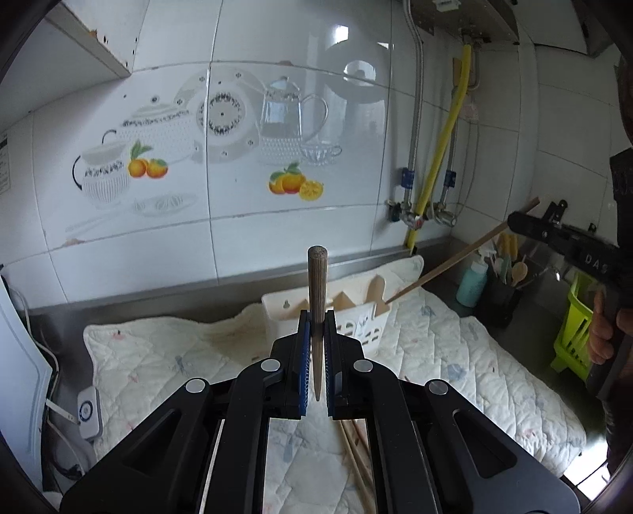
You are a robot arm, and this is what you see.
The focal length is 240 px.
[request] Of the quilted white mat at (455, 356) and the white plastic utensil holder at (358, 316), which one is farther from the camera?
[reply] the quilted white mat
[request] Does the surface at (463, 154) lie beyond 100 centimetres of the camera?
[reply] nope
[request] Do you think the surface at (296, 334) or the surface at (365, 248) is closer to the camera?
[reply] the surface at (296, 334)
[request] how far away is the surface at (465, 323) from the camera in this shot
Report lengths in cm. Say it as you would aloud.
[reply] forty-seven centimetres
